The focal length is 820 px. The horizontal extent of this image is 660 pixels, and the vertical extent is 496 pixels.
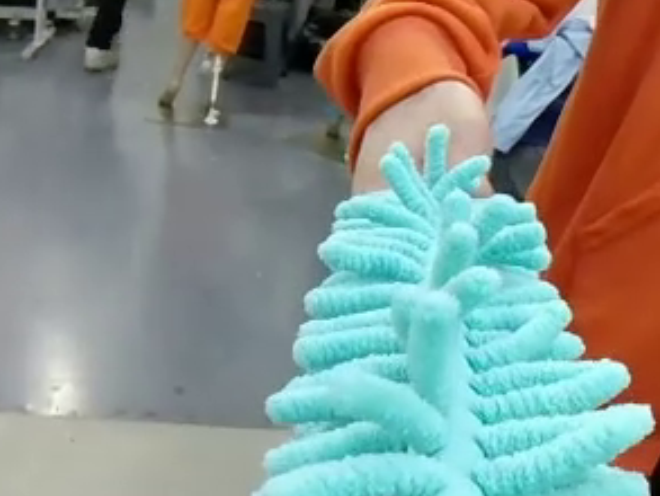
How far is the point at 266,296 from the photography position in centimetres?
231.0

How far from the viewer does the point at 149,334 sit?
2059 mm

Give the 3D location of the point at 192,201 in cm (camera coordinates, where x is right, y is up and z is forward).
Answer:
(-46.8, 16.2, 276.2)

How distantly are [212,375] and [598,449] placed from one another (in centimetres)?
189.6

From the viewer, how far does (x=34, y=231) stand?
2434 millimetres

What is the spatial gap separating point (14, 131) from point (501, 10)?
9.520 feet

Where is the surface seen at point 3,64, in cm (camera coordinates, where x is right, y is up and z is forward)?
(-160.2, 92.4, 374.3)

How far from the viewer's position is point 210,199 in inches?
109.62

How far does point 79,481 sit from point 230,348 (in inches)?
23.82

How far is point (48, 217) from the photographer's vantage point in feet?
8.269

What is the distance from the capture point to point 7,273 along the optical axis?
2197 mm

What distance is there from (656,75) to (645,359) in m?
0.239

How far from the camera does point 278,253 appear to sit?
254.4 cm

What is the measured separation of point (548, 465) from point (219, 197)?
2.753 meters

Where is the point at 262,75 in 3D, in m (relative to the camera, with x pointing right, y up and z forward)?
(-0.344, 0.867, 4.043)

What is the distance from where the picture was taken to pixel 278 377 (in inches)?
78.56

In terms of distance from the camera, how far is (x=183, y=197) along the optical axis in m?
2.771

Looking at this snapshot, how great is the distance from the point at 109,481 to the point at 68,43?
310.0 centimetres
